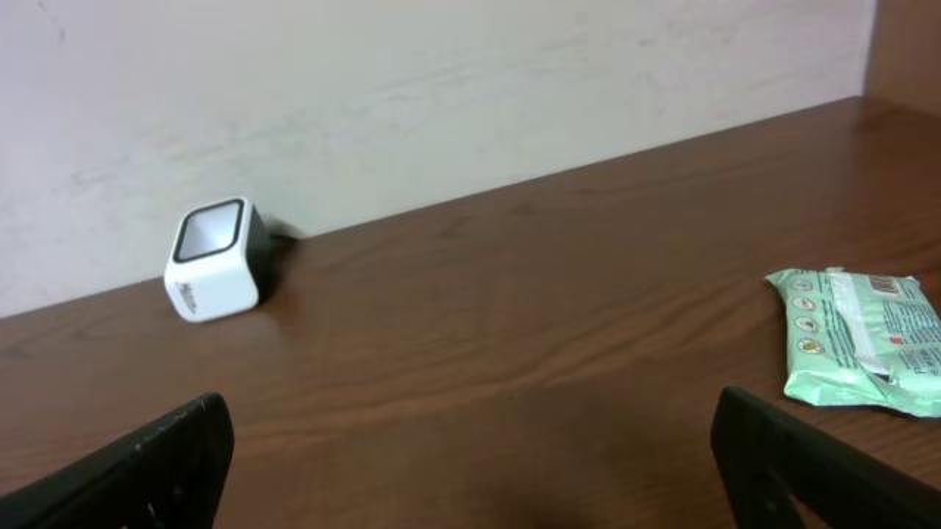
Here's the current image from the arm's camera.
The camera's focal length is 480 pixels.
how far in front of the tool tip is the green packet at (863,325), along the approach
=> About 16.3cm.
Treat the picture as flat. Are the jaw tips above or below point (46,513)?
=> Above.
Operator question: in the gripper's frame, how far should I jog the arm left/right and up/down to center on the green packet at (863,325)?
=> Right 22.8cm, down 7.5cm.
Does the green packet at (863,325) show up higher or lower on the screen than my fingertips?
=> Higher.
